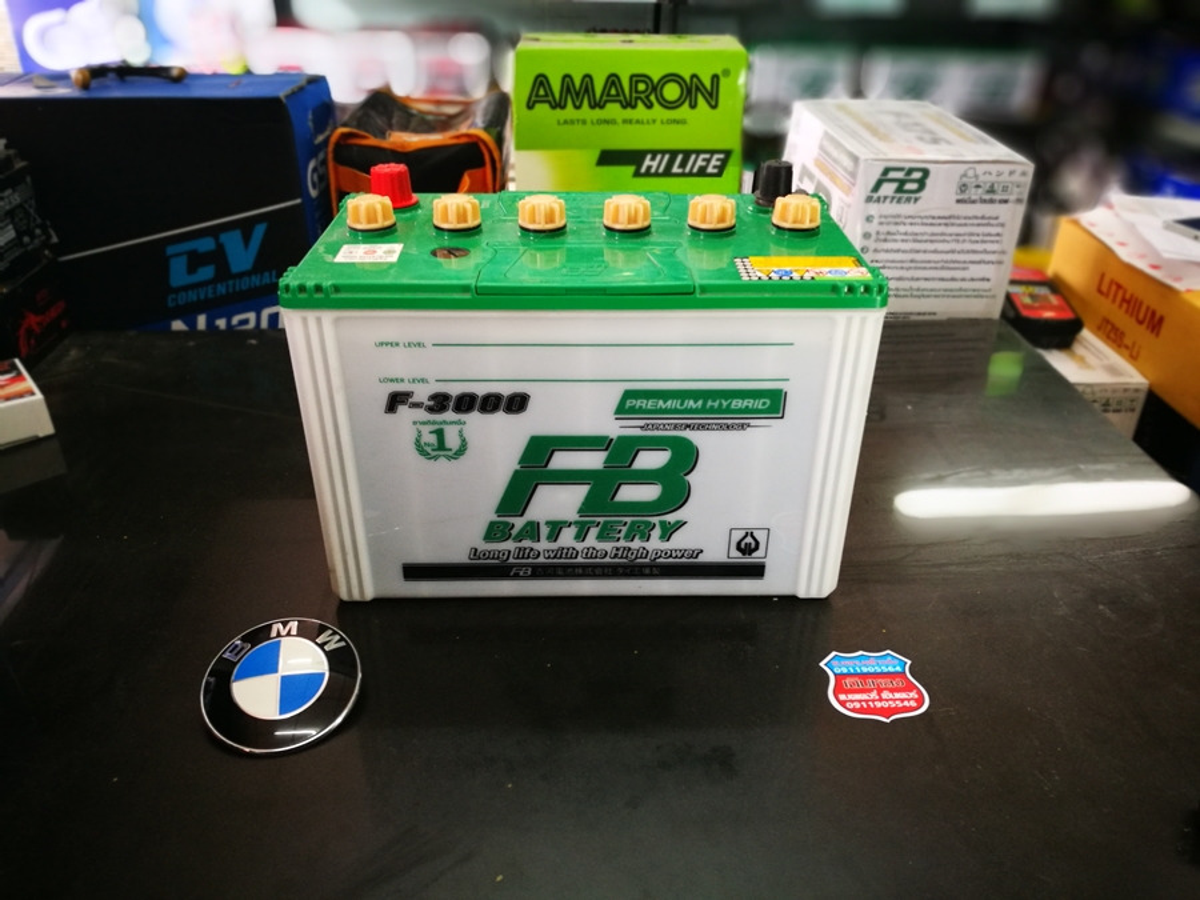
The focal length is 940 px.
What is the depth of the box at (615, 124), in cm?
108.3
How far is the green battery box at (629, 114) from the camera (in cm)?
108.3
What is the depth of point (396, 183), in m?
0.570
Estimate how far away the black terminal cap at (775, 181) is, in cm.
58.6
